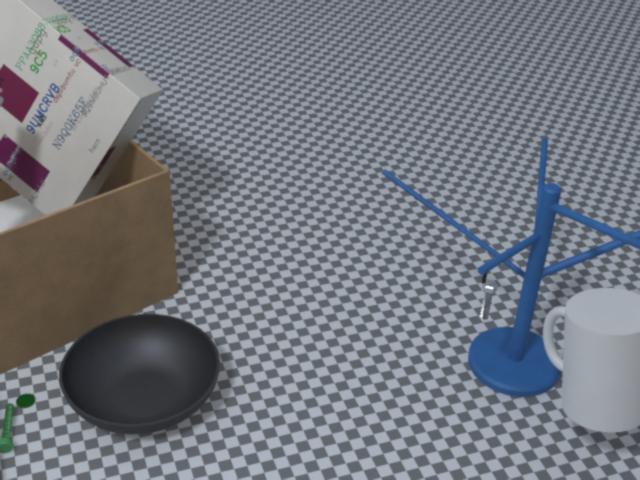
Q: what is the distance from camera to the bowl at (139,373) minus the distance to the mug at (599,358)
Give it in inches.
A: The depth of the bowl at (139,373) minus the depth of the mug at (599,358) comes out to 6.9 in.
Q: what is the distance from camera to the surface at (195,14) minus the distance to the bolt at (489,290)
Give it in inches.
A: The depth of the surface at (195,14) minus the depth of the bolt at (489,290) comes out to 33.6 in.
Q: Depth to the surface at (29,447), please. Give it in inches.
A: The camera sees the surface at (29,447) at a depth of 36.4 in.
Q: Estimate how far the surface at (150,345) lies from the mug at (599,358) in the physical scene. Give it in inches.
A: Between the mug at (599,358) and the surface at (150,345), the distance is 18.4 in.
Q: What is the distance between the camera and the surface at (397,378)? Give it in inches.
A: By my estimate, the surface at (397,378) is 40.0 in from the camera.
Q: Which one's nearer, the surface at (342,122) or the surface at (29,199)?
A: The nearer to the camera, of the surface at (342,122) and the surface at (29,199), is the surface at (29,199).
Q: In the actual world, the surface at (397,378) is how far from the surface at (342,122)? Give it in inches.
A: The distance of the surface at (397,378) from the surface at (342,122) is about 21.4 in.
